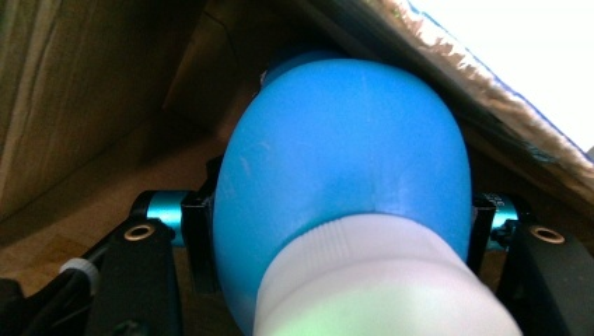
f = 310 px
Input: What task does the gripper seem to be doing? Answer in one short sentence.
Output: It seems to be picking up or placing a blue bottle in a cardboard box.
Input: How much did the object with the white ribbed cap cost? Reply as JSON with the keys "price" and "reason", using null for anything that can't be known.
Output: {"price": null, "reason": "The photo doesn't show what it cost."}
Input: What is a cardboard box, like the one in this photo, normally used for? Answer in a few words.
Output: Storing or shipping things
Input: How far from the camera would you say the blue bottle seen at (x=343, y=153) is, in centimeters? Round it. Return JSON.
Output: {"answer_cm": 7}
Input: I want to know how far the spot at pixel (x=152, y=286) is from the blue bottle seen at (x=343, y=153). (Unit: centimeters) Round it. Return JSON.
Output: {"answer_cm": 5}
